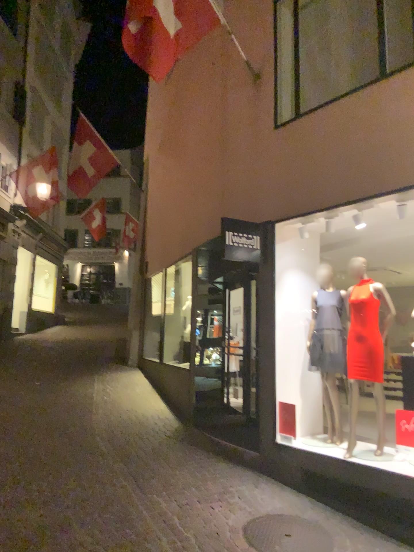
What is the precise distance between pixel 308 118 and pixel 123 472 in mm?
4090

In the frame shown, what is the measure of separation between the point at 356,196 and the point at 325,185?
383 millimetres

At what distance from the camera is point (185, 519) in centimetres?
369

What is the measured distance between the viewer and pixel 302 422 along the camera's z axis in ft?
16.1

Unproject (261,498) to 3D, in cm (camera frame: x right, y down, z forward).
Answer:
(50, 208, 418)

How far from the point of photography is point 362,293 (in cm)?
447

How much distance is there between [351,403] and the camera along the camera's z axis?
4.38 meters

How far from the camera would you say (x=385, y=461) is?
3938 millimetres

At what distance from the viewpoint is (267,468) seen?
4.80 meters

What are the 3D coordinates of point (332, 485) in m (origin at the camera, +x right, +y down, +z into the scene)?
(1.15, 1.97, 4.19)

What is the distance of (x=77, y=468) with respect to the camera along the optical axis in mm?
4473

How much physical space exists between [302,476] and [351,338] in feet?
4.65

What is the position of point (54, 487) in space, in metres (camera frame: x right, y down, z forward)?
(-1.33, 1.89, 3.99)

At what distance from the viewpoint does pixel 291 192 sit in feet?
16.4

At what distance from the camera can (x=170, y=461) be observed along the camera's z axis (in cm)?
487

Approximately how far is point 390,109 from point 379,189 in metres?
0.71
